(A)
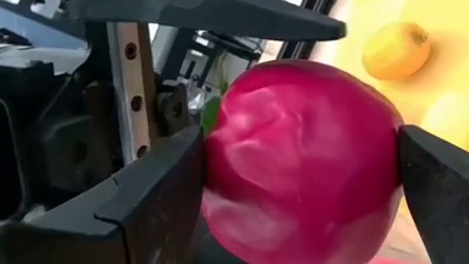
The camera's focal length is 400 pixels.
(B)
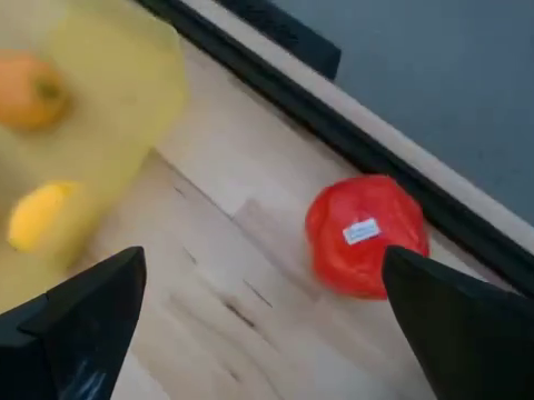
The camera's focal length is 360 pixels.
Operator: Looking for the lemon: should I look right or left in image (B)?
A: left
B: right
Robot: A: left
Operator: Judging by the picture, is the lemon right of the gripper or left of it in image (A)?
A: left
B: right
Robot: B: right
